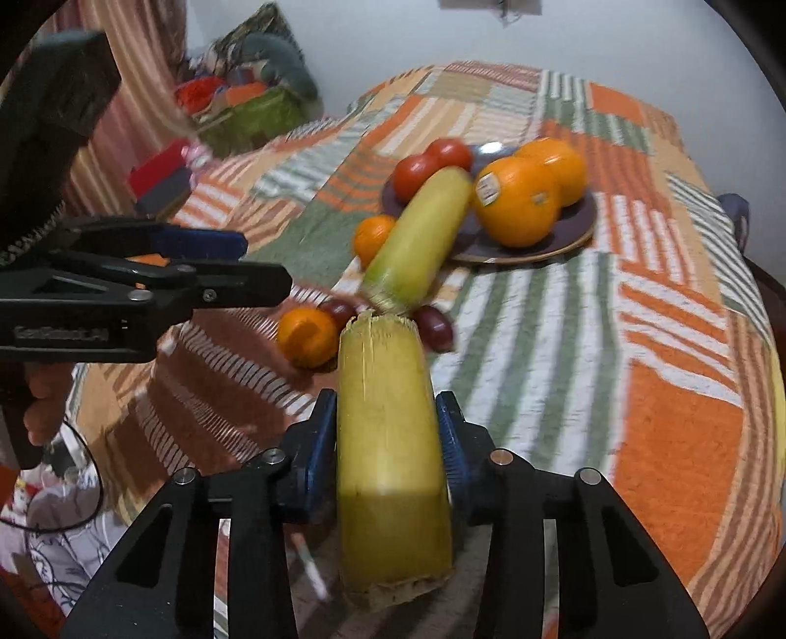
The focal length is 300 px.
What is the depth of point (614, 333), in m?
0.134
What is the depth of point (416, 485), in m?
0.080
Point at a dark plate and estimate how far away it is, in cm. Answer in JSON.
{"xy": [574, 227], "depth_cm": 18.7}
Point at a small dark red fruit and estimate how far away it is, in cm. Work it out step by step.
Pixel: (435, 327)
Edge pixels: (424, 306), (445, 351)
Size in the image = √((445 − 424)² + (351 − 306)²) = 50 px
Real size ≈ 2.6 cm
Distance = focal length × real size / size in the image = 300 × 2.6 / 50 = 15.6 cm
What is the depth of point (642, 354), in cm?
12.2
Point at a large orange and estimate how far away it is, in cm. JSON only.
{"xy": [517, 193], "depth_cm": 15.9}
